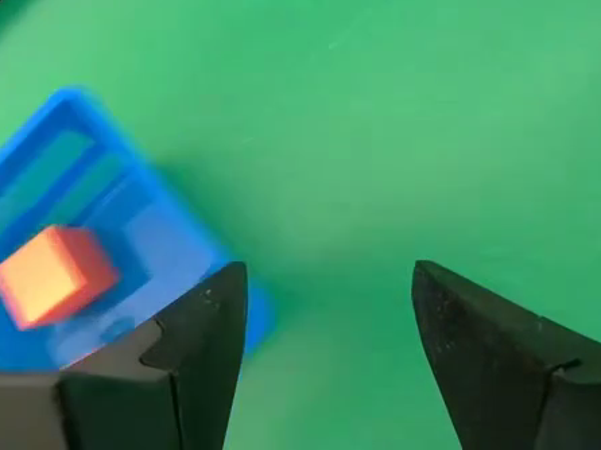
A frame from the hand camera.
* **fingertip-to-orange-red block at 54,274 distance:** 0.125 m
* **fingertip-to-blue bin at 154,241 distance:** 0.117 m
